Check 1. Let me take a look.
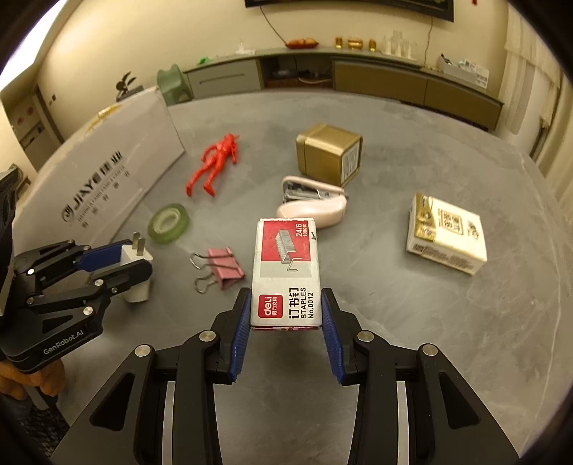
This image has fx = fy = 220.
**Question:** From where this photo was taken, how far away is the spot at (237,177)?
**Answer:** Close to 24.8 cm.

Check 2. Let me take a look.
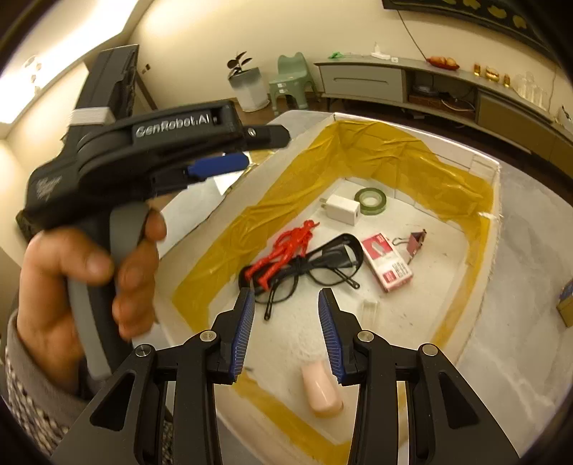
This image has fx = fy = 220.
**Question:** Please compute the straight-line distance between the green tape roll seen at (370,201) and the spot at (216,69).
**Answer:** About 286.5 cm.

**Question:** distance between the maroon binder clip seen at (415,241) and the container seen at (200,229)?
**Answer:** Roughly 22.6 cm in a straight line.

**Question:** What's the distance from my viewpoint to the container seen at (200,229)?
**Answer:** Roughly 19.0 cm.

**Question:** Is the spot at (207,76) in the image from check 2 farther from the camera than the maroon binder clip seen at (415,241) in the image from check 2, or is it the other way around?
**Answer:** My answer is the spot at (207,76) in the image from check 2.

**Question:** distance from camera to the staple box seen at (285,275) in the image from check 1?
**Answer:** About 12.1 cm from the camera.

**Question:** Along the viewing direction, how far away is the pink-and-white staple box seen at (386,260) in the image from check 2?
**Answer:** 22.1 cm.

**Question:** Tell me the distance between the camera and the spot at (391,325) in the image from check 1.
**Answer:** Looks like 13.4 cm.

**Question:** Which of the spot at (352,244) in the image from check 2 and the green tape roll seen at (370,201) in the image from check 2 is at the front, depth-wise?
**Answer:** The closer one is the spot at (352,244) in the image from check 2.

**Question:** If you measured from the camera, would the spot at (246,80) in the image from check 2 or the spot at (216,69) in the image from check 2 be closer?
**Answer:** the spot at (246,80) in the image from check 2

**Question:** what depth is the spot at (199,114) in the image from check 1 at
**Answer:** That's 41.2 cm.

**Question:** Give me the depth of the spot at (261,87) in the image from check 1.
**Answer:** Estimated at 125.5 cm.

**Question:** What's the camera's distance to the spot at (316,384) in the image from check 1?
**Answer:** About 11.9 cm.

